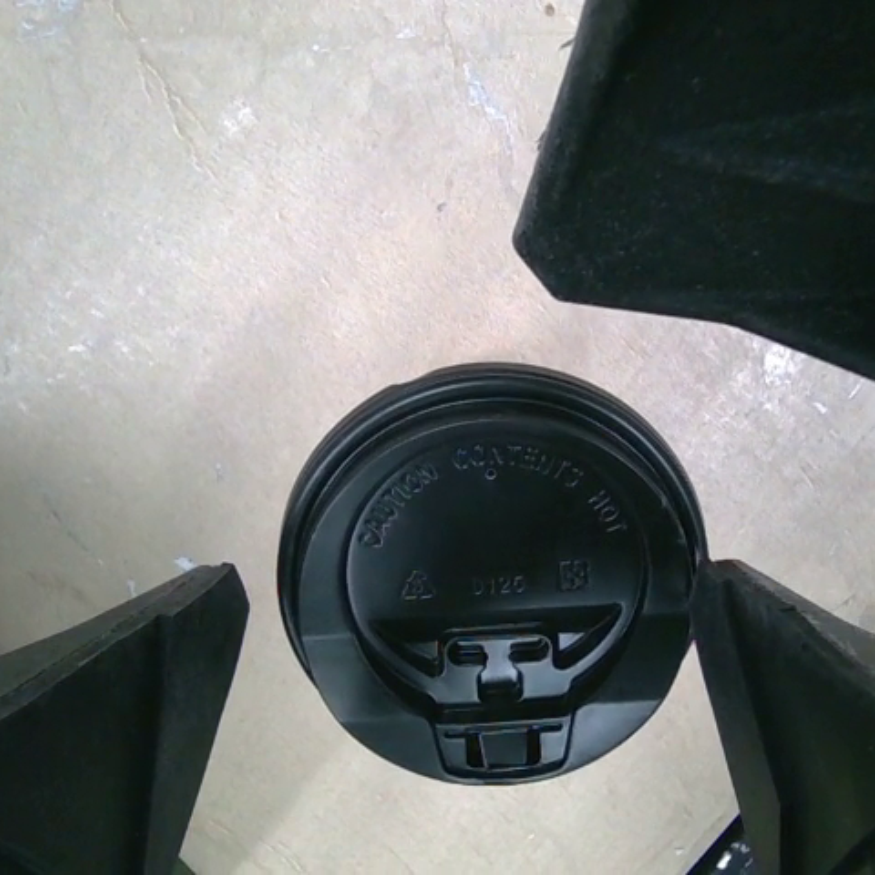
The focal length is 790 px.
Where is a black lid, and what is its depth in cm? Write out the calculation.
Position in the image: (491, 542)
Endpoints: (447, 778), (528, 367)
Size in the image = sqrt((528 - 447)^2 + (778 - 367)^2) = 419 px
Actual size ≈ 8.5 cm
Distance from the camera = focal length * actual size / size in the image = 790 * 8.5 / 419 = 16.0 cm
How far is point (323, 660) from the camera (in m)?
0.153
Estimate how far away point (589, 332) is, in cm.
26.3
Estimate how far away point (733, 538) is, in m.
0.282
